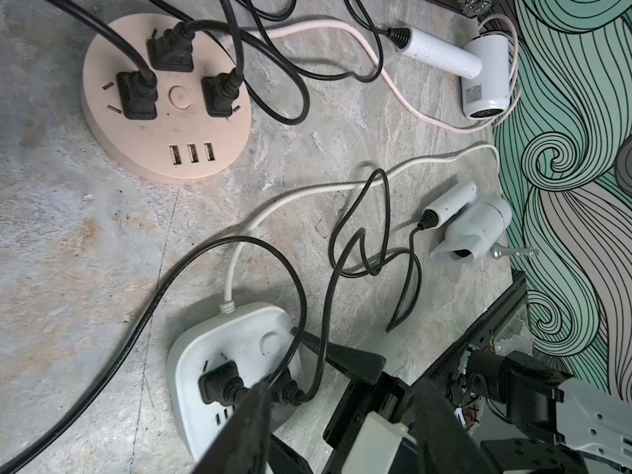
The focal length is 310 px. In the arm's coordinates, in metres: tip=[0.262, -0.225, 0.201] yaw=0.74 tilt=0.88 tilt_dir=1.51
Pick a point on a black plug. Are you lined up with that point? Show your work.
Black plug: pixel (169, 50)
Where the gripper would land, going straight down: (181, 307)
Offset right in the picture ≈ -0.027 m
Offset up in the picture ≈ 0.162 m
Picture right, in the arm's axes = (cos(yaw), sin(yaw)) = (cos(0.74), sin(0.74)) = (0.738, 0.674)
Picture up, in the arm's axes = (-sin(yaw), cos(yaw)) = (-0.674, 0.738)
Move = offset right × picture right + offset up × picture up = -0.027 × (0.738, 0.674) + 0.162 × (-0.674, 0.738) = (-0.129, 0.101) m
New position = tip + move = (0.262, -0.225) + (-0.129, 0.101) = (0.133, -0.124) m
Length of the move = √((-0.129)² + 0.101²) = 0.164 m
Lined up (within 0.02 m)? 0.164 ≥ 0.02, so no
